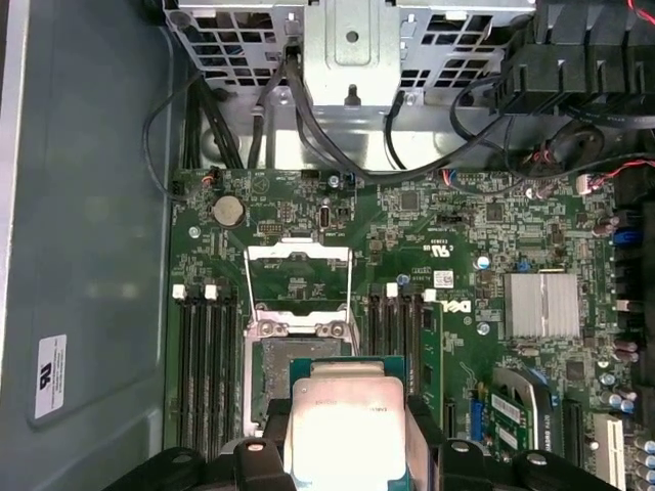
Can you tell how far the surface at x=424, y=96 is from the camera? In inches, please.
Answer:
About 11.9 in
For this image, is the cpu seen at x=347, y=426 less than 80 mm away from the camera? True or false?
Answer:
False
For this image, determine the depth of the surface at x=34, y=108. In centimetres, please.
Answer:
About 13.6 cm
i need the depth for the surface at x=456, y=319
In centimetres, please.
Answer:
About 27.1 cm
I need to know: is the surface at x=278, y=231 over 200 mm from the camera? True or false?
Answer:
True
